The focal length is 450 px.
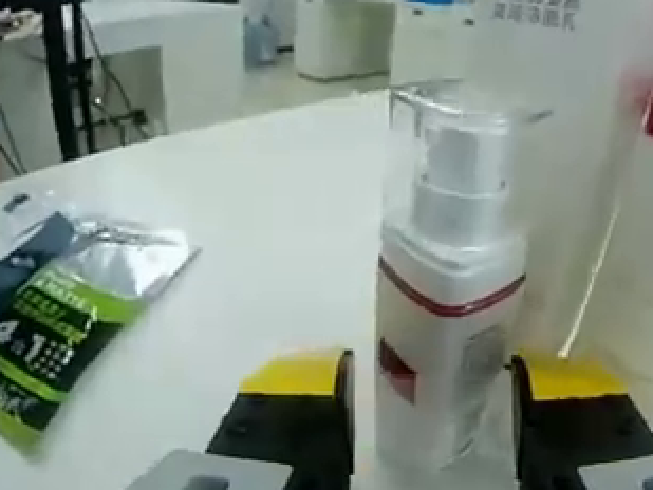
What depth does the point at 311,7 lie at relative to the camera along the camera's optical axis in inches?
122.88

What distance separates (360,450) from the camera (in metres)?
0.147

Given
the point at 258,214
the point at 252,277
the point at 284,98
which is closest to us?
the point at 252,277

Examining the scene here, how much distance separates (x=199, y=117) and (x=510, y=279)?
1.934 meters

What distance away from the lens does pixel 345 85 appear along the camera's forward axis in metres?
3.285

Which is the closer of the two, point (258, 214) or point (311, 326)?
point (311, 326)

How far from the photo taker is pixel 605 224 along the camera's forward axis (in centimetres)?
9.0

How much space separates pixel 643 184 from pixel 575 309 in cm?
4.1

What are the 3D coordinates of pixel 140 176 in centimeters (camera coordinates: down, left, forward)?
(-4.7, 14.9, 33.0)

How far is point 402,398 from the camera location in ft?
0.359

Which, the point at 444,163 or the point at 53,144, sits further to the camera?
the point at 53,144

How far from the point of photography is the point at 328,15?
10.101ft

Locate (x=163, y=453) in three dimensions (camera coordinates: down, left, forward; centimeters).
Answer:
(7.7, 6.2, 14.4)

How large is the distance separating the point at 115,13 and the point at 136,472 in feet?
6.630

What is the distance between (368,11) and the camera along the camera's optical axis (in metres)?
3.179

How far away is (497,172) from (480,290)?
24 mm

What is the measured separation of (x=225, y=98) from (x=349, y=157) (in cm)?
168.9

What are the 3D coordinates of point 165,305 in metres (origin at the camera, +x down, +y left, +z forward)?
(0.032, 0.080, 0.211)

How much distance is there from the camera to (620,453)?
5.9cm

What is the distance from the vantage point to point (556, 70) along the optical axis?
8.6cm

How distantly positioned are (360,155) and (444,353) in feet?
0.948

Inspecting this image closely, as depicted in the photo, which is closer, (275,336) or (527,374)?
(527,374)

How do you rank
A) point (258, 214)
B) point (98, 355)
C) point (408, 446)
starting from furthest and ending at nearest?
1. point (258, 214)
2. point (98, 355)
3. point (408, 446)
